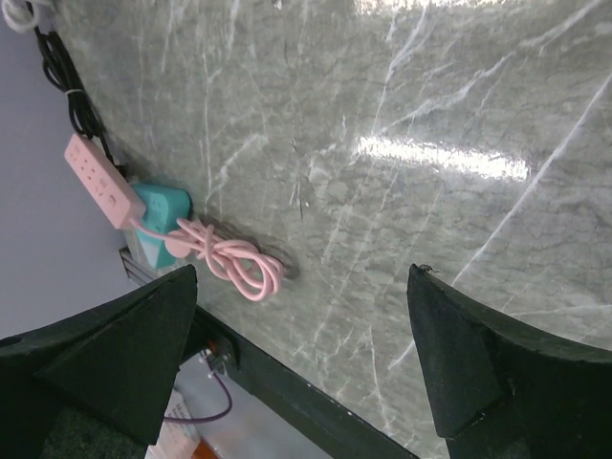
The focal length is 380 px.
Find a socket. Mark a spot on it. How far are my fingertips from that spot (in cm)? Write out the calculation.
Where the fingertips would meet: pixel (299, 274), depth: about 14.9 cm
Socket: pixel (120, 203), depth: about 49.6 cm
Forward = object depth - fingertip depth = 49.6 - 14.9 = 34.7 cm
Right of the fingertips: about -25.1 cm
Down from the fingertips: about -5.1 cm
Distance = sqrt(forward^2 + right^2 + down^2) = sqrt(34.7^2 + (-25.1)^2 + (-5.1)^2) = 43.1 cm
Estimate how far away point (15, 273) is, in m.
0.669
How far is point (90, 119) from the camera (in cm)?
57.6
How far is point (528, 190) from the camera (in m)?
0.210
